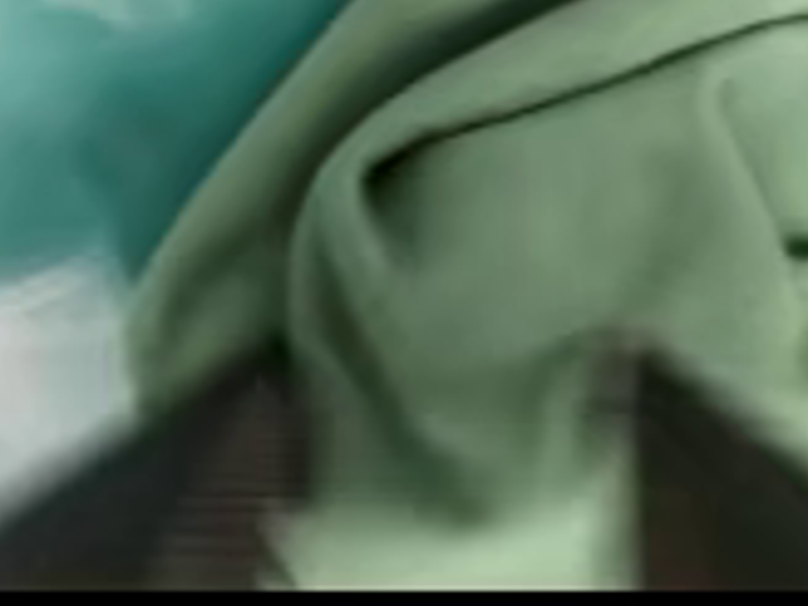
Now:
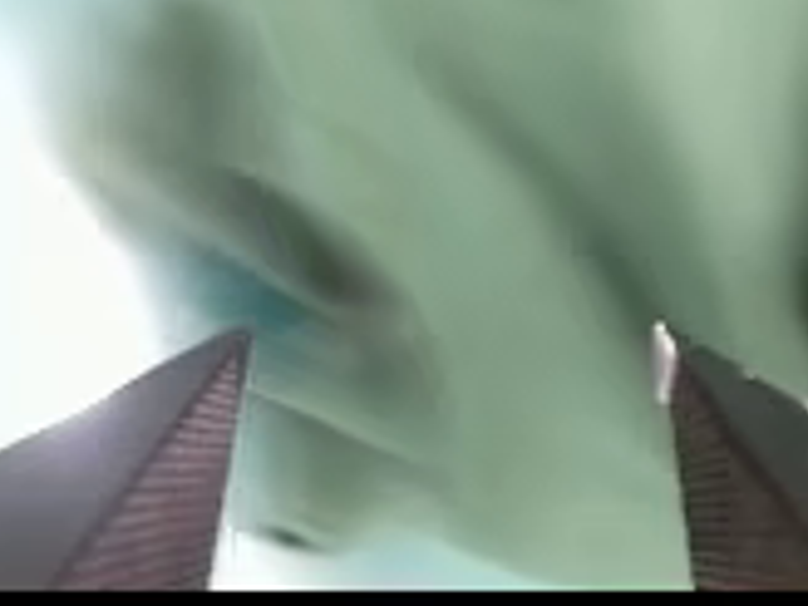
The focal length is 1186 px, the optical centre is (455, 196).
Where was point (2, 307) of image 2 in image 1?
out of view
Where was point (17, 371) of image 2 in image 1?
out of view
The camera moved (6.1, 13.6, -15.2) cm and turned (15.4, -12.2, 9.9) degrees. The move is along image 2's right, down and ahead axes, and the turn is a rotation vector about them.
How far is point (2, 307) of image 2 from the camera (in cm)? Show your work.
Same point in image 1: out of view, so can't triangulate
Estimated depth ≈ 33.0 cm
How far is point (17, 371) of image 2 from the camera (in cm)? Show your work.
Same point in image 1: out of view, so can't triangulate
Estimated depth ≈ 33.1 cm
